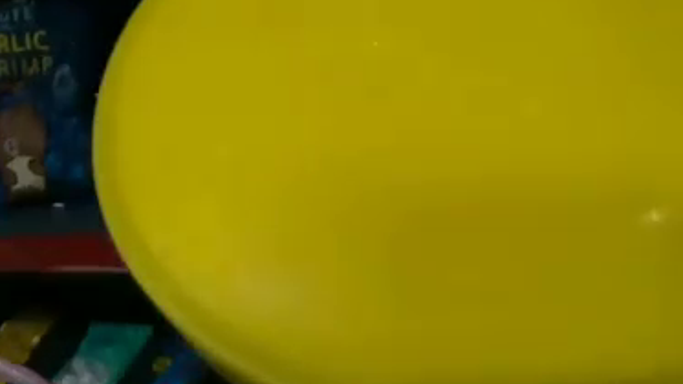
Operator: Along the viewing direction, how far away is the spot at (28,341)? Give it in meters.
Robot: 1.062 m
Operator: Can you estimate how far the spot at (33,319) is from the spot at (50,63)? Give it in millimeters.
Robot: 615 mm
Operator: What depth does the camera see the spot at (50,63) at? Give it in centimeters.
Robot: 67.7 cm
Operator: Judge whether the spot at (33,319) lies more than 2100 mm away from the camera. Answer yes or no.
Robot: no
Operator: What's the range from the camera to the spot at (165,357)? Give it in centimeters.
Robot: 94.7 cm
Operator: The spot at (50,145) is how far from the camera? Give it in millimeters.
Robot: 652 mm
